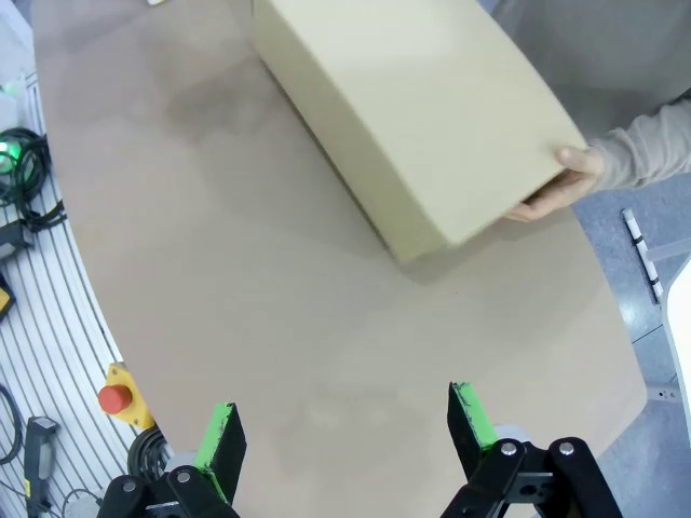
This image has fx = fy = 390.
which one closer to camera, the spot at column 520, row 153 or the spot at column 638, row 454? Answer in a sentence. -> That's the spot at column 520, row 153.
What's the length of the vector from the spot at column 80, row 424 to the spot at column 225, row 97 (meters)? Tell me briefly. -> Best guess: 0.542 meters.
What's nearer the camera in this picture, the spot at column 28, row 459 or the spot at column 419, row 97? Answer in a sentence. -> That's the spot at column 419, row 97.
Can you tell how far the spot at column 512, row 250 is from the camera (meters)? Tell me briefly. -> 0.464 meters.
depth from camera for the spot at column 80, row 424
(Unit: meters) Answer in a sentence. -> I'd say 0.496 meters.
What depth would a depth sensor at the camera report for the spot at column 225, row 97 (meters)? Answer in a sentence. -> That's 0.454 meters.
